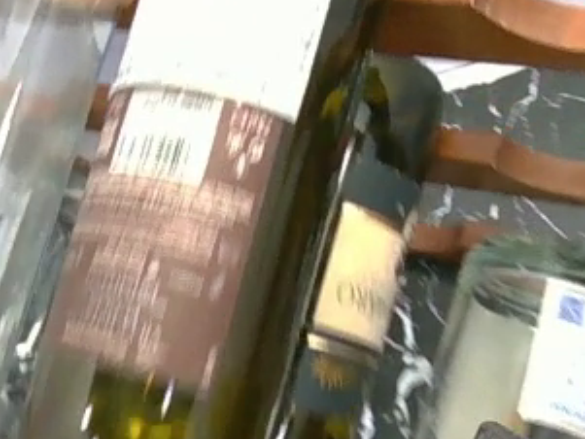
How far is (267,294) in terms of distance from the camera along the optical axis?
9.24 inches

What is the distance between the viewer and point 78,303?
22.4cm

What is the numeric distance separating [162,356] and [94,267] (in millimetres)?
32

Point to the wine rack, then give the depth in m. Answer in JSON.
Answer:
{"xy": [584, 26], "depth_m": 0.281}

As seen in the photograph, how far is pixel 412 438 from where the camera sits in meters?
0.473

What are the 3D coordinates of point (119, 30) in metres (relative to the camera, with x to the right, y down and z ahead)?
(-0.065, -0.069, 0.317)

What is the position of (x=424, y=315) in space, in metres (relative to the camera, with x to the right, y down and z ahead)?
(0.077, 0.058, 0.503)

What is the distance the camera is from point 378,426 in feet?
1.588

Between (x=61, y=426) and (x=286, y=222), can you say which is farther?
(x=286, y=222)

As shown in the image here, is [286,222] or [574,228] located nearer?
[286,222]

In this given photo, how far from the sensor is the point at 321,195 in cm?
25.7

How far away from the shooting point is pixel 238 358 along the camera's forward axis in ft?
0.744

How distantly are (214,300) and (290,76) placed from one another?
0.065 meters

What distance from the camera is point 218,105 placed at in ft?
0.752

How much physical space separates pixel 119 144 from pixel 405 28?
0.111m

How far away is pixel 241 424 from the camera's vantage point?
23.3 cm

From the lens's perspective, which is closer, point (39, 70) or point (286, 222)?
point (286, 222)
